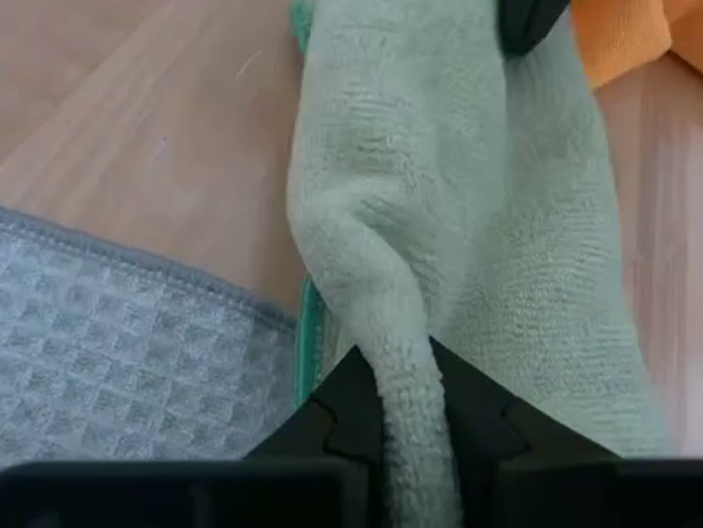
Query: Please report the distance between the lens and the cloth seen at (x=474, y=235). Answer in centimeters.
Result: 13.5 cm
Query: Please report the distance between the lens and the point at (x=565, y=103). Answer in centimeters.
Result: 15.4 cm
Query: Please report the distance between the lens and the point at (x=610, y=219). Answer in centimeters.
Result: 15.1 cm
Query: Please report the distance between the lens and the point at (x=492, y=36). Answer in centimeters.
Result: 13.7 cm
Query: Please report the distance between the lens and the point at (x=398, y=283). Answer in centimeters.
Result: 9.7 cm
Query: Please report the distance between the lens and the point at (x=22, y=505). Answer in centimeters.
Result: 3.5 cm
